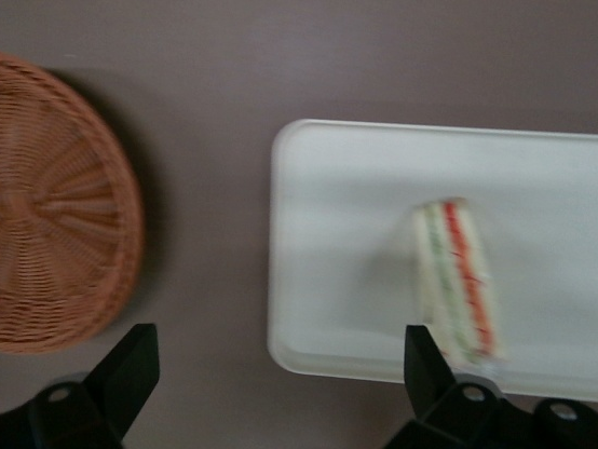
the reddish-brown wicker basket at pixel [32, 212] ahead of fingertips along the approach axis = 26.9cm
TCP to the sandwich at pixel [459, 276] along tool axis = 20.1cm
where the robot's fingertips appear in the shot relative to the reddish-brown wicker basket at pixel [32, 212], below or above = below
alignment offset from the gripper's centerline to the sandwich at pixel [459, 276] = right by 14.1cm / down by 5.4cm
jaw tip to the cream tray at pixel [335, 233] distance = 25.5cm
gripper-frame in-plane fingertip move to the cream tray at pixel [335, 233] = right by 3.3cm / down by 2.8cm
